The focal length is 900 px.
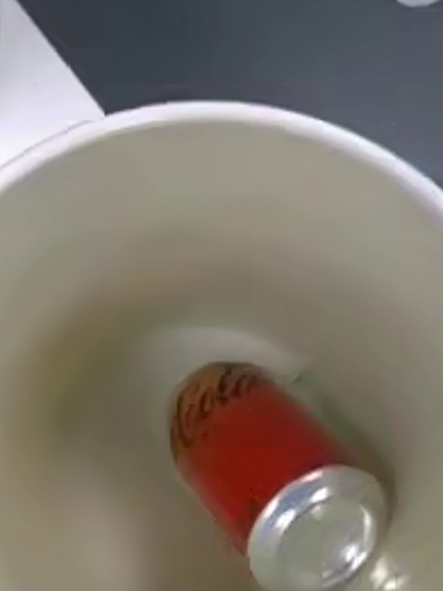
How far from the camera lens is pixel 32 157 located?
0.887 feet

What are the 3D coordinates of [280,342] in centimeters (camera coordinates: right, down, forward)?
(3.1, 2.6, 47.9)

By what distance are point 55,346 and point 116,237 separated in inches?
3.32

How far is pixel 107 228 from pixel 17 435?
0.374 ft

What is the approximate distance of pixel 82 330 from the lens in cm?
42.2

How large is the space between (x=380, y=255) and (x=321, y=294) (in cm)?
6.5

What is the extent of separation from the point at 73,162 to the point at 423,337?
5.55 inches

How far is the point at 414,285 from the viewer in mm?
312

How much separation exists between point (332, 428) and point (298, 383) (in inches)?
1.42

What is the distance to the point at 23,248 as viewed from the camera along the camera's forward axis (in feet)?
1.002

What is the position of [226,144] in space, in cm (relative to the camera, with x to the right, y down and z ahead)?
(0.1, -4.7, 29.0)

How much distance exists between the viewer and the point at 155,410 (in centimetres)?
48.4

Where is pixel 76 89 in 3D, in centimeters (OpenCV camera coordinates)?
(-8.6, -12.0, 53.9)

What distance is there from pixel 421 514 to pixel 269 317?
0.140 metres

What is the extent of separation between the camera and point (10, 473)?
37.8 cm

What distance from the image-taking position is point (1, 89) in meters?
0.534

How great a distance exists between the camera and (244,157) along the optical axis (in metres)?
0.296

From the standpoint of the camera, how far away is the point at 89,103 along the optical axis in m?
0.537
